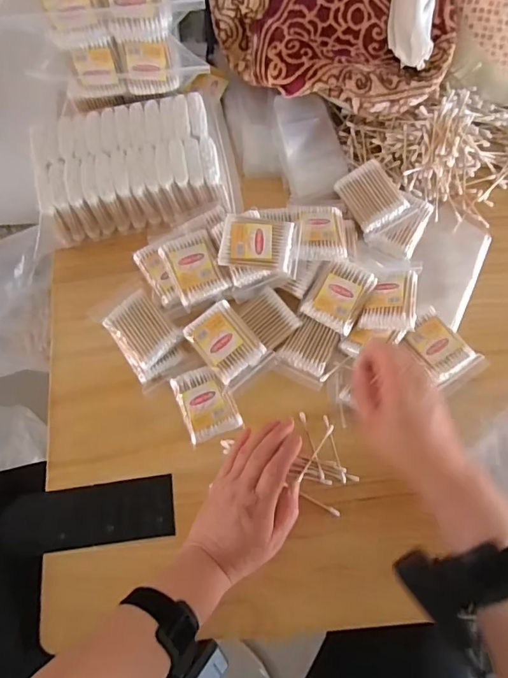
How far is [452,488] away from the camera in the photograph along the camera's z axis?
0.364 meters

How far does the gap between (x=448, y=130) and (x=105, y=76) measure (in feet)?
1.281

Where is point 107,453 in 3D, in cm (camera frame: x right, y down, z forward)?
(-16.0, 12.5, 50.8)

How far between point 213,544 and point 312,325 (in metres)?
0.244

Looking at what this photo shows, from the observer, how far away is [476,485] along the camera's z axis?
0.362 metres

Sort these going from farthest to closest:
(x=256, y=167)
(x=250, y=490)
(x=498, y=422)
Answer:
(x=256, y=167) > (x=498, y=422) > (x=250, y=490)

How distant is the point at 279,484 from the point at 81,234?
36.7cm

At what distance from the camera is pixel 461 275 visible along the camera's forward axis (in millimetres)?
541

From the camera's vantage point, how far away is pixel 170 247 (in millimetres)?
508

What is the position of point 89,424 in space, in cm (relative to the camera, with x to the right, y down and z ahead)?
(-18.3, 9.5, 51.7)

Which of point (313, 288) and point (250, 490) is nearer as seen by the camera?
point (250, 490)

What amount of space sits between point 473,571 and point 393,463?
0.094 metres

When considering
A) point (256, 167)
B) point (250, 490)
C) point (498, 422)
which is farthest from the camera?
point (256, 167)

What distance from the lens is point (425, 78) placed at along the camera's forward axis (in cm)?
52.4

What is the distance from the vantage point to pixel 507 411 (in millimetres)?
494

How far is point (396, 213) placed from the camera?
0.537m

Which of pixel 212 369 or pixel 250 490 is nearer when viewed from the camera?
pixel 250 490

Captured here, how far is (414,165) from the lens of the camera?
55.4cm

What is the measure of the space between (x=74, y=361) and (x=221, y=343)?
171mm

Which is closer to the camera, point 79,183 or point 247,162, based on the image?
point 79,183

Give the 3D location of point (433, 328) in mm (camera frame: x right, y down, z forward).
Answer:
(196, -11, 508)

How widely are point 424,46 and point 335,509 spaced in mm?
503

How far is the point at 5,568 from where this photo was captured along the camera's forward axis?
46.6 centimetres
